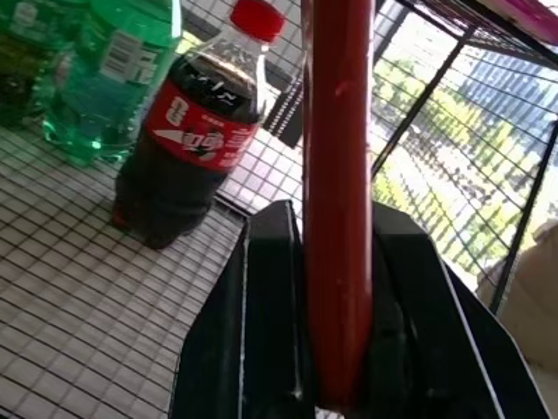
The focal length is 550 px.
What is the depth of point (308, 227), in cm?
6.4
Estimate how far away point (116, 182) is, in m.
0.330
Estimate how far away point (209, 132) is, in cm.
29.9
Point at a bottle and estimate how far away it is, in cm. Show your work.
Pixel: (207, 110)
Opposite edges: (141, 235), (265, 1)
Apparent span = sqrt((265 - 141)^2 + (235 - 1)^2) = 265 px
Physical span ≈ 15.1 cm
Depth = focal length * physical span / apparent span = 550 * 15.1 / 265 = 31.3 cm
